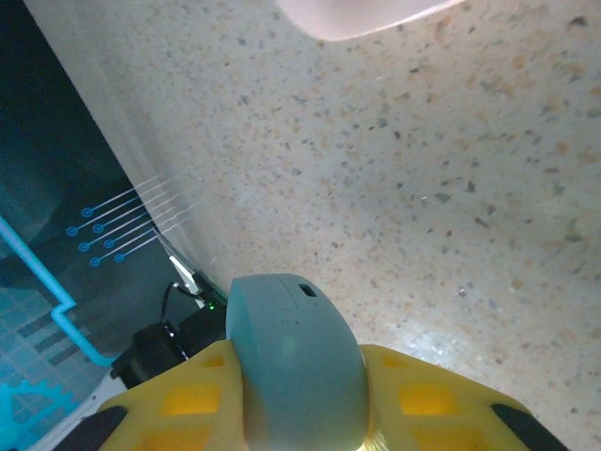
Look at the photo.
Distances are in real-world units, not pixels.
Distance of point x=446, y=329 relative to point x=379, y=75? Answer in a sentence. The distance separating point x=379, y=75 and point x=446, y=329 is roughly 0.091 m.
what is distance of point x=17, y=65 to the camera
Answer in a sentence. The scene depth at point x=17, y=65 is 0.562 m.
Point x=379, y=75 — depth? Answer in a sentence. Point x=379, y=75 lies at roughly 0.095 m from the camera.
